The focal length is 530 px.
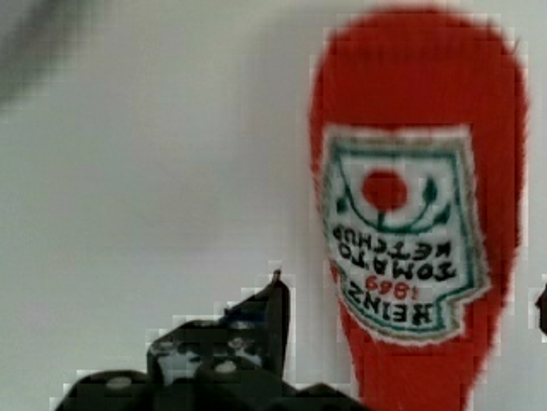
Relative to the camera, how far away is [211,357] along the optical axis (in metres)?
0.11

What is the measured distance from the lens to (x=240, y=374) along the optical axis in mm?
99

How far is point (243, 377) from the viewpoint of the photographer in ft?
0.32

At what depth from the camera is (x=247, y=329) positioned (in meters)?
0.12
